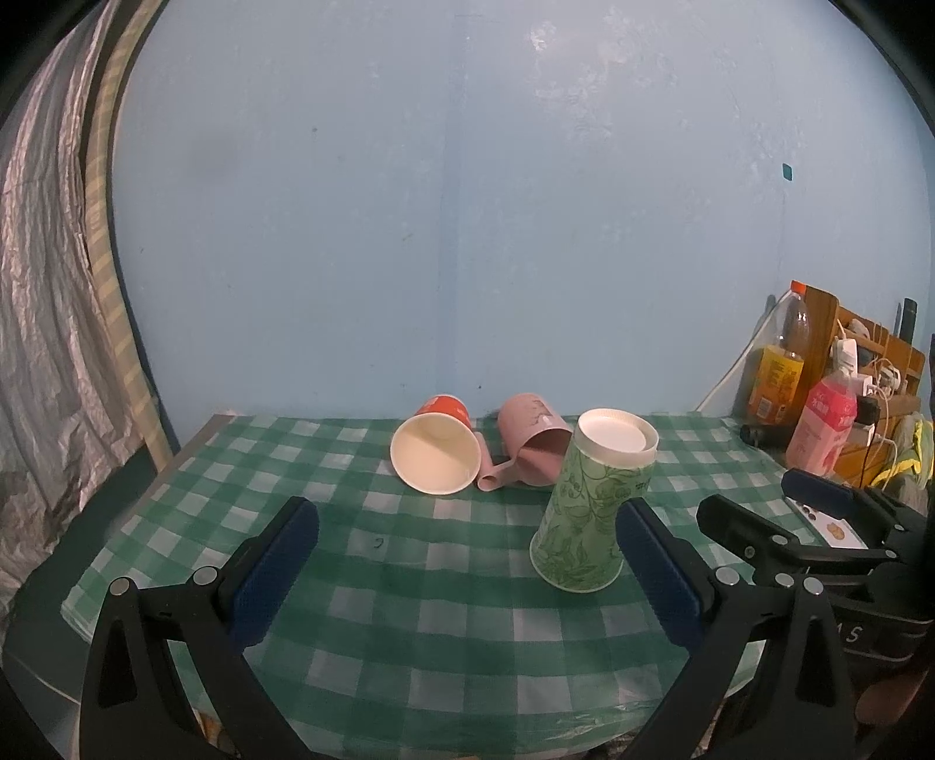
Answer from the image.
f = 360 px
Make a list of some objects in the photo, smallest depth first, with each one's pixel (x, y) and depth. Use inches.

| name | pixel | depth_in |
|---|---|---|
| green paper cup | [609, 458] | 8.2 |
| orange paper cup | [436, 451] | 14.9 |
| pink plastic mug | [536, 439] | 16.2 |

